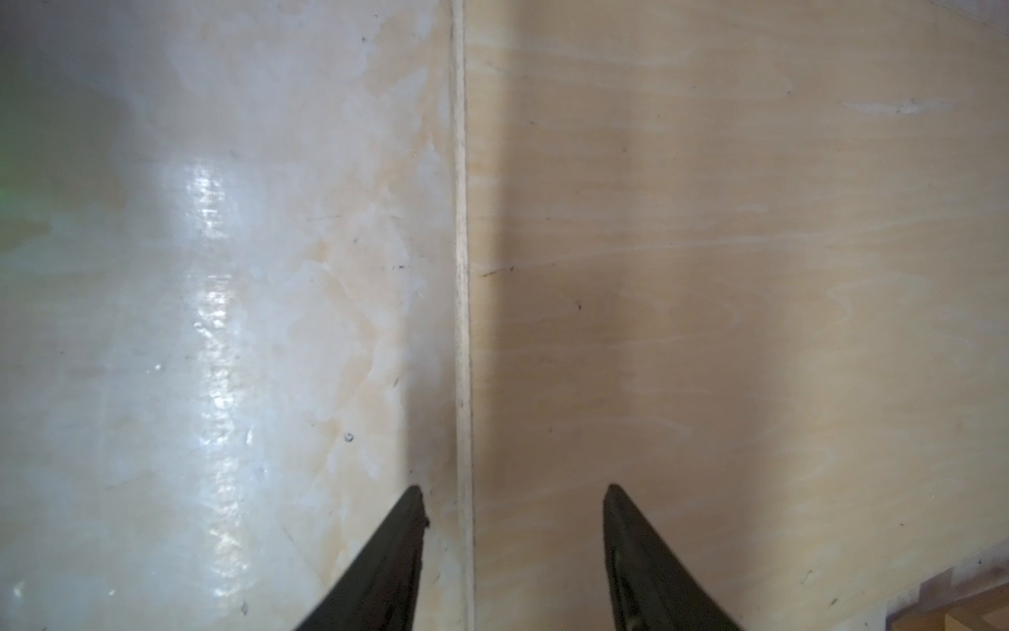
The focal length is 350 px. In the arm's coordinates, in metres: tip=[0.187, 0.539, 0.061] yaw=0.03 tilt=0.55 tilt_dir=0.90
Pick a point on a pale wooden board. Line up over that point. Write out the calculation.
Pale wooden board: pixel (737, 204)
Going straight down, the gripper lands at: (482, 469)
Error right in the picture ≈ 0.112 m
Error up in the picture ≈ 0.090 m
Picture right, in the arm's axes = (cos(yaw), sin(yaw)) = (cos(0.03), sin(0.03)) = (1.000, 0.030)
Picture up, in the arm's axes = (-sin(yaw), cos(yaw)) = (-0.030, 1.000)
Move = error right · picture right + error up · picture up = 0.112 · (1.000, 0.030) + 0.090 · (-0.030, 1.000) = (0.109, 0.093) m
Target = tip + move = (0.187, 0.539) + (0.109, 0.093) = (0.296, 0.632) m
Distance to move = √(0.109² + 0.093²) = 0.143 m
Lined up before moving (within 0.02 m)? 0.143 ≥ 0.02, so no
